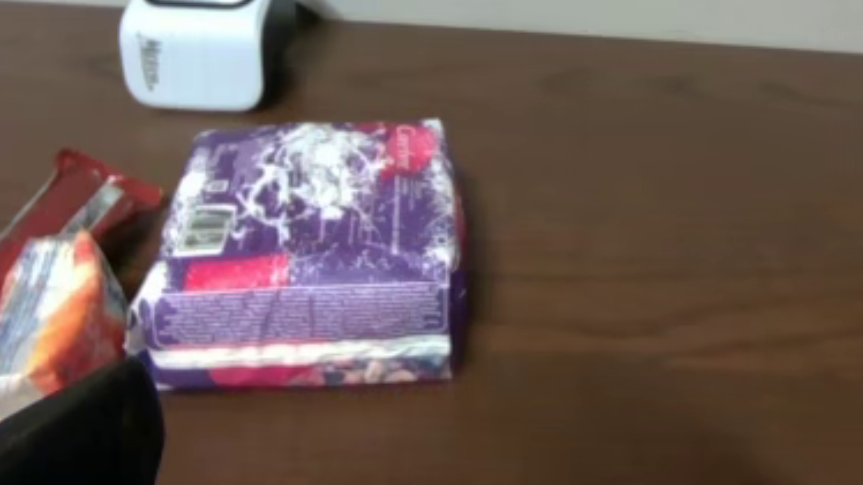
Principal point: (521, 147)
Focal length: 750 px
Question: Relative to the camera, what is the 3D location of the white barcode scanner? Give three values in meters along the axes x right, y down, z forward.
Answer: -0.190, -0.080, 0.454

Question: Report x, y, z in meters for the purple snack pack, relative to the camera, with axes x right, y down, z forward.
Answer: -0.078, 0.051, 0.270

